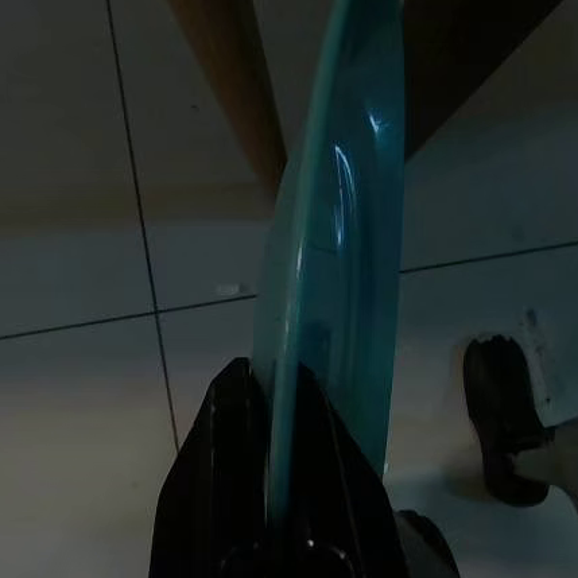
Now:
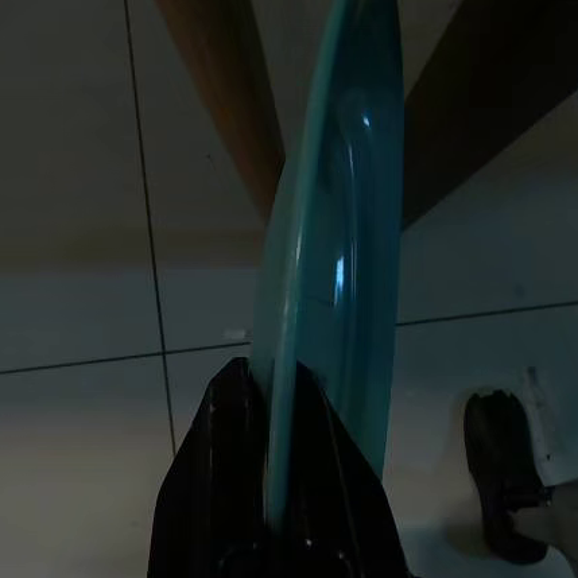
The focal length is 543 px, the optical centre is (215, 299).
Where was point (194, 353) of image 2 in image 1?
[188, 311]
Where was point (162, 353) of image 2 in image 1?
[154, 313]
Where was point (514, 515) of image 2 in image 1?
[514, 458]
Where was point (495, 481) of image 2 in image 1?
[495, 426]
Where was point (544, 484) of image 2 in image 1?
[545, 425]
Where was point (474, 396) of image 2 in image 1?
[474, 342]
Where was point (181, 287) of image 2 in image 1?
[171, 244]
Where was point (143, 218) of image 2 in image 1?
[129, 175]
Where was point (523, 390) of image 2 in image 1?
[522, 334]
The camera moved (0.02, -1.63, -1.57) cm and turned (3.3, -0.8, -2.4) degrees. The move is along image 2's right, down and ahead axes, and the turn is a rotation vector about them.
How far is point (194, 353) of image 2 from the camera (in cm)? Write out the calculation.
In image 1: (188, 311)
Lens distortion: small
Corrected for the turn = (188, 311) rotated by (-3.3, 0.8, 2.4) degrees = (194, 341)
Shift in y = 341 − 353 = -12 px
Pixels from centre = 341 − 299 = 42 px
Depth = (focal length × move down − pixels from centre × move ahead) / shift = (543 × (-1.63) − 42 × (-1.57)) / (-12) = (-885.09 − (-65.94)) / (-12) = -819.15 / (-12) = 68.3 cm
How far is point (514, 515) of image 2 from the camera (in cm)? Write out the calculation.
In image 1: (514, 458)
Lens distortion: small
Corrected for the turn = (514, 458) rotated by (-3.3, 0.8, 2.4) degrees = (522, 507)
Shift in x = 522 − 514 = 8 px, too small to triangulate
Depth ≈ 57.8 cm
